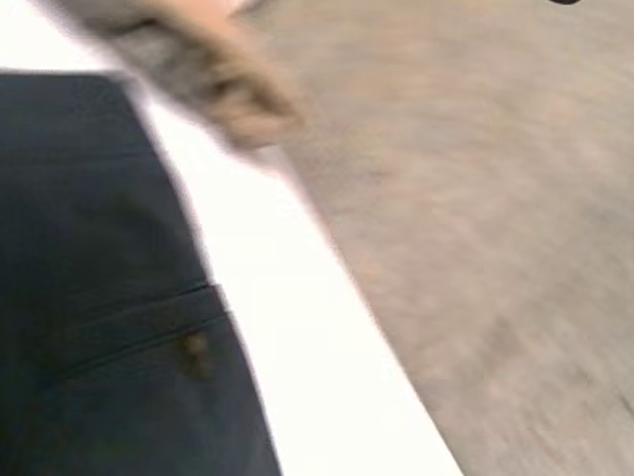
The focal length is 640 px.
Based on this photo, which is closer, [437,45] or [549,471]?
[549,471]

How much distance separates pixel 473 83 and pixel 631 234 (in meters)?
0.245

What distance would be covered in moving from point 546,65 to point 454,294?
0.276 meters

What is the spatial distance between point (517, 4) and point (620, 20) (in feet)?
0.384

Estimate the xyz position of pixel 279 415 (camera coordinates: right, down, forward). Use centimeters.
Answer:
(-2.4, 11.0, 40.5)

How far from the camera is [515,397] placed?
2.149 ft

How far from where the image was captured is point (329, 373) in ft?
1.666

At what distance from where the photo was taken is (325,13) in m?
0.890

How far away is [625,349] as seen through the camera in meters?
0.619

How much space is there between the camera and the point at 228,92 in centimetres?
63.0

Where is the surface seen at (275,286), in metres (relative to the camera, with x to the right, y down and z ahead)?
(-0.034, 0.038, 0.515)

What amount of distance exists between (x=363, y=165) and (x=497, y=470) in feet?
1.218

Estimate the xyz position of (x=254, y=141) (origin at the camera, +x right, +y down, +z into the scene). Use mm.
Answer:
(-68, -104, 677)

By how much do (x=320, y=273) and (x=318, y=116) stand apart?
29.8 cm

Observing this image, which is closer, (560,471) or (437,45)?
(560,471)

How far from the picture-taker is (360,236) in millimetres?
782

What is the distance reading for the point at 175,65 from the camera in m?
0.596

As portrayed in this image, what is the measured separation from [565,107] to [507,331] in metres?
0.248

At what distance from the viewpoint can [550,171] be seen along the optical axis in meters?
0.688

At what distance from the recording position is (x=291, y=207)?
0.679 meters

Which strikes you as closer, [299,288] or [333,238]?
[299,288]
